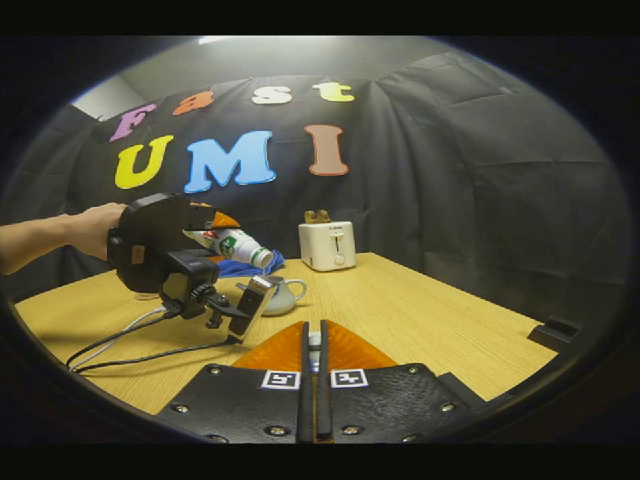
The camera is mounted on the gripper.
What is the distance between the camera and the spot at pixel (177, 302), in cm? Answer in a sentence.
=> It's roughly 16 cm from the lens.
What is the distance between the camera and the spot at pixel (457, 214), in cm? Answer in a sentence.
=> It's roughly 61 cm from the lens.
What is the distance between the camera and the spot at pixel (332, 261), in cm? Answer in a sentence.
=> It's roughly 58 cm from the lens.
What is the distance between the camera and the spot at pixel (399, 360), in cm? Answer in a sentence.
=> It's roughly 17 cm from the lens.
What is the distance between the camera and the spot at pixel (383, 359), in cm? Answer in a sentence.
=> It's roughly 8 cm from the lens.
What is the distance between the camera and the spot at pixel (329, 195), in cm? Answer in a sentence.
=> It's roughly 78 cm from the lens.
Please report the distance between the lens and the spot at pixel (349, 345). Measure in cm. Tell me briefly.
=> 10 cm from the camera.
